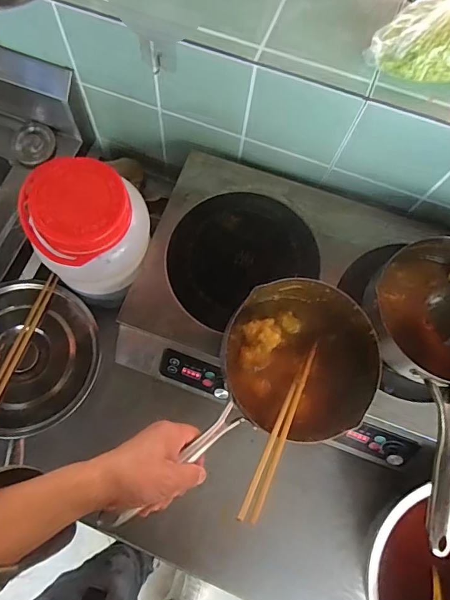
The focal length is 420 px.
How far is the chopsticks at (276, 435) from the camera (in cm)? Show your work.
Edges: (313, 346), (245, 521)
True span ~ 22.6 cm
Span in pixels = sqrt((313 - 245)**2 + (521 - 346)**2) = 188 px
Depth = focal length * true span / span in pixels = 420 * 22.6 / 188 = 50.5 cm
